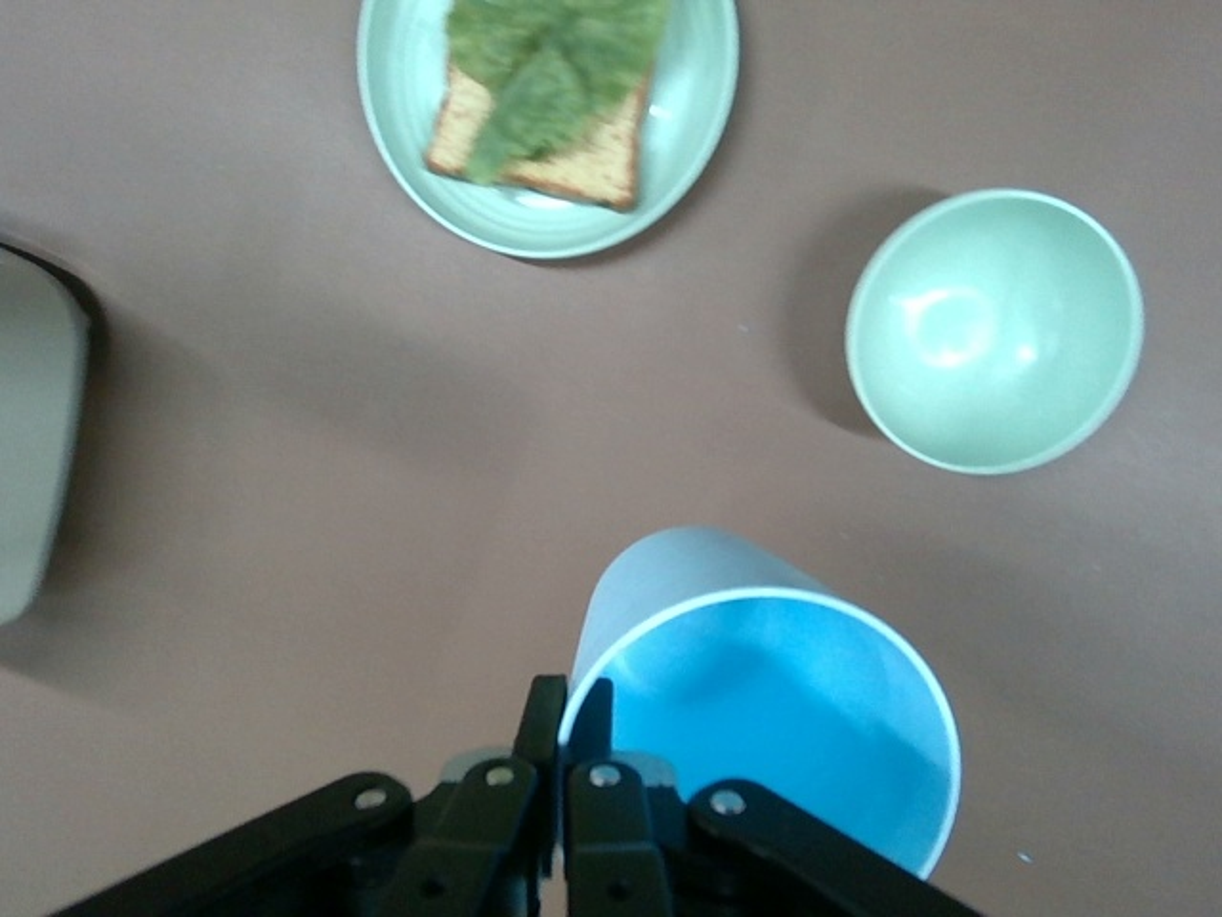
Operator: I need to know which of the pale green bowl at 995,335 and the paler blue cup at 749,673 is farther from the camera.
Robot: The pale green bowl sits farther back.
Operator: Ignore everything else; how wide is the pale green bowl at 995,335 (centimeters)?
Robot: Close to 13.5 cm.
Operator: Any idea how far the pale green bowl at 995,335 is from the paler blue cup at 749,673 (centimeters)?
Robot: Around 27.3 cm, point to point.
